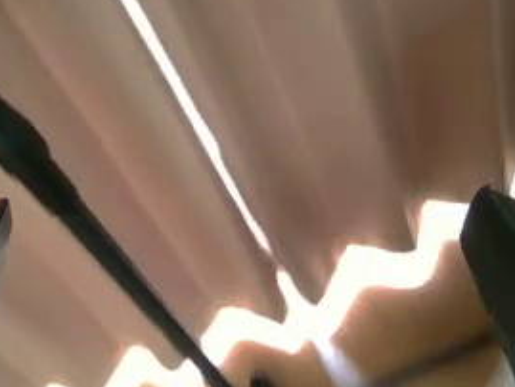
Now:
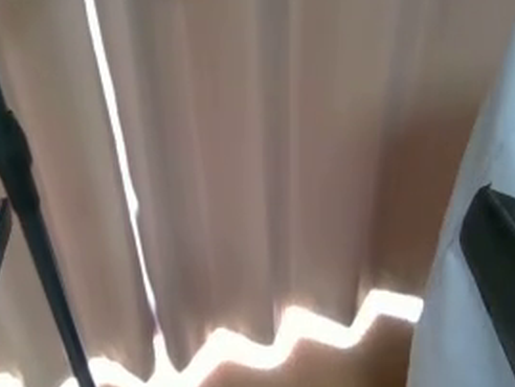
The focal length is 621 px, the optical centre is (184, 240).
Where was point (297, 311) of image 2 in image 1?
[435, 208]
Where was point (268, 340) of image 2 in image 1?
[410, 248]
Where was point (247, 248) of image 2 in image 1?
[359, 155]
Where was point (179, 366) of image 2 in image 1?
[314, 300]
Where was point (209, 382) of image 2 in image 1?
[354, 313]
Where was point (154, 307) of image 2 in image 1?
[265, 243]
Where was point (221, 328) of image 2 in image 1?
[350, 247]
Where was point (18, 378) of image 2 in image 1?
[147, 355]
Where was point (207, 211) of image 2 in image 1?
[300, 126]
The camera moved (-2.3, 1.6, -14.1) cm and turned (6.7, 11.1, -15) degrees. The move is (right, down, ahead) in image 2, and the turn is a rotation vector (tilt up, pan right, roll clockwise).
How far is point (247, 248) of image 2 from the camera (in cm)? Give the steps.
In image 1: (359, 155)
Lens distortion: small
Corrected for the turn = (359, 155) rotated by (-6.7, -11.1, 15) degrees = (241, 260)
Disparity in y = 260 - 248 = 12 px
Pixels from centre = 260 - 240 = 20 px
Depth = (focal length · move down - pixels from centre · move ahead) / disparity = (621 · 1.6 - 20 · (-14.1)) / 12 = (993.6 - (-282)) / 12 = 1275.6 / 12 = 106.3 cm
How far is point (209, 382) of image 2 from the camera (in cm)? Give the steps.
In image 1: (354, 313)
Lens distortion: small
Corrected for the turn = (354, 313) rotated by (-6.7, -11.1, 15) degrees = (200, 410)
Disparity in y = 410 - 382 = 28 px
Pixels from centre = 410 - 240 = 170 px
Depth = (focal length · move down - pixels from centre · move ahead) / disparity = (621 · 1.6 - 170 · (-14.1)) / 28 = (993.6 - (-2397)) / 28 = 3390.6 / 28 = 121.1 cm
